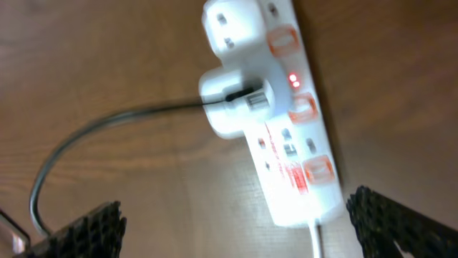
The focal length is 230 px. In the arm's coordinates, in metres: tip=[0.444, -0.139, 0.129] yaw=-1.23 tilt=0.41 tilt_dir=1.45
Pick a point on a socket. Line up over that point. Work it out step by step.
Socket: pixel (286, 136)
Spot straight below the gripper: (275, 139)
Offset right in the image ~ 0.009 m
Offset up in the image ~ 0.004 m
Image right, in the arm's axes = (cos(yaw), sin(yaw)) = (cos(-1.23), sin(-1.23)) = (0.334, -0.942)
Image up, in the arm's axes = (-sin(yaw), cos(yaw)) = (0.942, 0.334)
Move = offset right * image right + offset up * image up = 0.009 * (0.334, -0.942) + 0.004 * (0.942, 0.334) = (0.007, -0.007) m
Goal = tip + move = (0.444, -0.139) + (0.007, -0.007) = (0.451, -0.146) m
Length of the move = sqrt(0.007**2 + (-0.007)**2) = 0.010 m
Already lined up (within 0.02 m)? 0.010 < 0.02, so yes
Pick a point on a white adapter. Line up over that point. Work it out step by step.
White adapter: pixel (232, 100)
Spot straight below the gripper: (275, 139)
Offset right in the image ~ -0.026 m
Offset up in the image ~ 0.036 m
Image right, in the arm's axes = (cos(yaw), sin(yaw)) = (cos(-1.23), sin(-1.23)) = (0.334, -0.942)
Image up, in the arm's axes = (-sin(yaw), cos(yaw)) = (0.942, 0.334)
Move = offset right * image right + offset up * image up = -0.026 * (0.334, -0.942) + 0.036 * (0.942, 0.334) = (0.025, 0.037) m
Goal = tip + move = (0.444, -0.139) + (0.025, 0.037) = (0.469, -0.102) m
Length of the move = sqrt(0.025**2 + 0.037**2) = 0.045 m
Already lined up (within 0.02 m)? 0.045 >= 0.02, so no
